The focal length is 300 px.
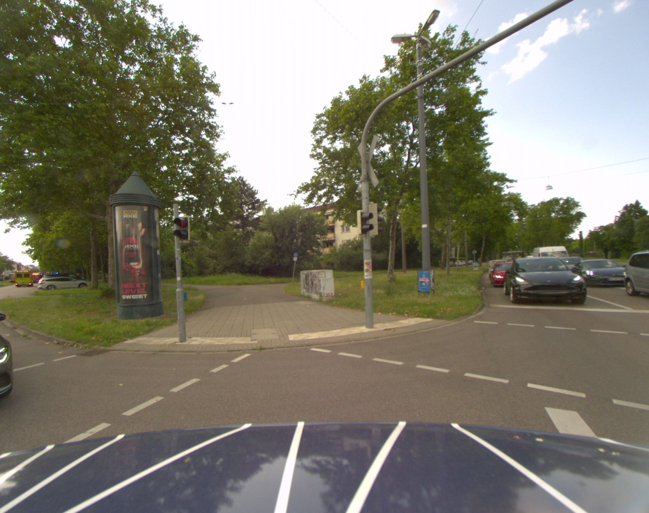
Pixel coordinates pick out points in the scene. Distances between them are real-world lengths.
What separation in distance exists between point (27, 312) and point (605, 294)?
80.7 feet

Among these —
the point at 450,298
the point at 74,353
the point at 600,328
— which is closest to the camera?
the point at 74,353

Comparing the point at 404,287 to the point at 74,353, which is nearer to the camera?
the point at 74,353

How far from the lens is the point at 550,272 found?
1204cm

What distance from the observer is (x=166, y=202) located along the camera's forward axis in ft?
60.7

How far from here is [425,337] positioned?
712cm

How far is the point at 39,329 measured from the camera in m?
8.49

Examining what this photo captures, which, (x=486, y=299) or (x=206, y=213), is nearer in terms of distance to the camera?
(x=486, y=299)

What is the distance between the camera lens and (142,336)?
305 inches

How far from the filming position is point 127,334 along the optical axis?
25.2 ft

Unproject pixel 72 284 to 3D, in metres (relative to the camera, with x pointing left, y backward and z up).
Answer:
(27.56, -30.38, -3.01)

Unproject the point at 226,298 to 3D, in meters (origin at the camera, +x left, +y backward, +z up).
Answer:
(5.99, -17.50, -2.55)

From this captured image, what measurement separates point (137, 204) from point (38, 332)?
4.85 metres

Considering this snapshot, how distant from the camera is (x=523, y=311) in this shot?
1005cm

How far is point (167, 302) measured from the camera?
14756mm

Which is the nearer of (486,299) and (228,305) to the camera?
(486,299)

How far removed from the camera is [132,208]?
9891 mm

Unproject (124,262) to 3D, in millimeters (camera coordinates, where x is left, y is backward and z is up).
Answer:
(6939, -9792, -204)

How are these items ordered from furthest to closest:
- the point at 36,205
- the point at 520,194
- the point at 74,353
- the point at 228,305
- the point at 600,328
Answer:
the point at 520,194
the point at 36,205
the point at 228,305
the point at 600,328
the point at 74,353

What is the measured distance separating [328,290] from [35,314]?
12462 mm

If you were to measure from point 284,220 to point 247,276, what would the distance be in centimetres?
717

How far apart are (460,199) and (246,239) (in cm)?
3043

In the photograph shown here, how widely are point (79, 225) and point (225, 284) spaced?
1812 cm
